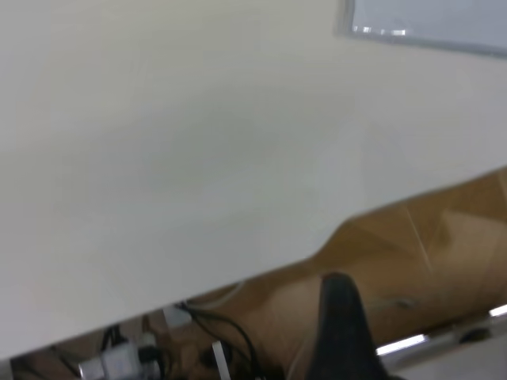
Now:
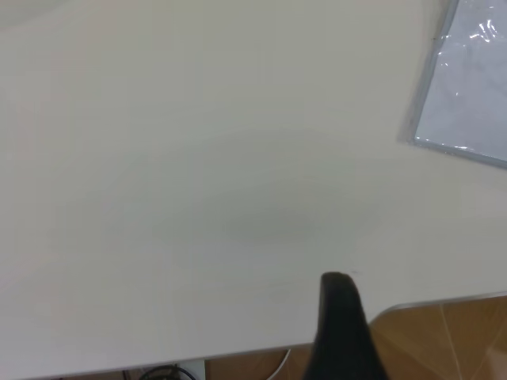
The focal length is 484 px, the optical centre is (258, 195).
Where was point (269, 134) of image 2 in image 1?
[193, 48]
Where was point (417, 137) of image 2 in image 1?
[354, 27]
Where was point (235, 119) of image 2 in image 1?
[152, 37]
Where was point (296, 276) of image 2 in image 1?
[249, 202]
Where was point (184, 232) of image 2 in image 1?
[122, 176]
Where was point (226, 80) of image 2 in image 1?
out of view
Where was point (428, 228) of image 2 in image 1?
[375, 127]
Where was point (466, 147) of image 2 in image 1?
[403, 30]
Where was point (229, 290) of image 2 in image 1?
[181, 228]
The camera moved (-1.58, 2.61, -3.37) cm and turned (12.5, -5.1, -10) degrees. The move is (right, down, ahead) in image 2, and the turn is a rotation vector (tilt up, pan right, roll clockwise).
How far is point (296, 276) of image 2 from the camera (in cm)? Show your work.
Match in image 1: (249, 202)
Lens distortion: small
With the camera's turn undone = (249, 202) rotated by (-12.5, 5.1, 10) degrees = (282, 311)
Parallax in y = 311 - 276 = 35 px
Pixels from centre = 311 - 195 = 116 px
Depth = (focal length * move down - pixels from centre * move ahead) / parallax = (484 * 2.61 - 116 * (-3.37)) / 35 = (1263.24 - (-390.92)) / 35 = 1654.16 / 35 = 47.3 cm
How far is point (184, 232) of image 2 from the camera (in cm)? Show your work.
Match in image 1: (122, 176)
Lens distortion: small
With the camera's turn undone = (122, 176) rotated by (-12.5, 5.1, 10) degrees = (162, 262)
Parallax in y = 262 - 232 = 30 px
Pixels from centre = 262 - 195 = 67 px
Depth = (focal length * move down - pixels from centre * move ahead) / parallax = (484 * 2.61 - 67 * (-3.37)) / 30 = (1263.24 - (-225.79)) / 30 = 1489.03 / 30 = 49.6 cm
